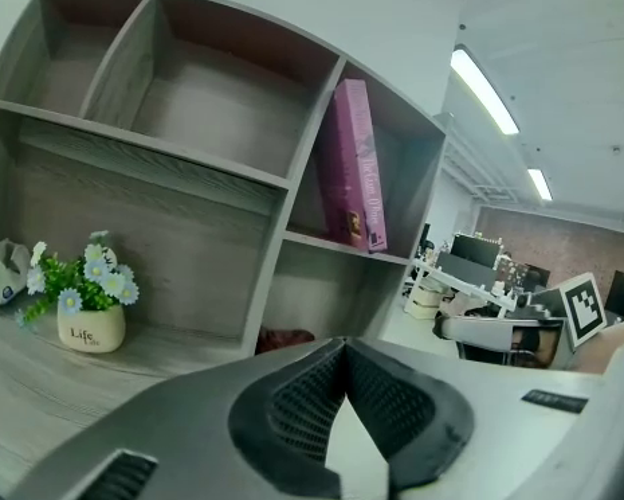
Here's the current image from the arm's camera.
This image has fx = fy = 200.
What's the distance from my viewpoint to the pink book at <360, 165>? No need to be exact. Reply in plain English.

24 centimetres from the camera.

Please determine how far apart pixel <306, 391> and the pink book at <360, 165> are. No need to be exact. Reply in plain English.

The distance is about 24 centimetres.

How much is the distance from pixel <238, 237> to pixel <494, 89>? No need to be exact. Reply in plain English.

About 213 centimetres, straight-line.

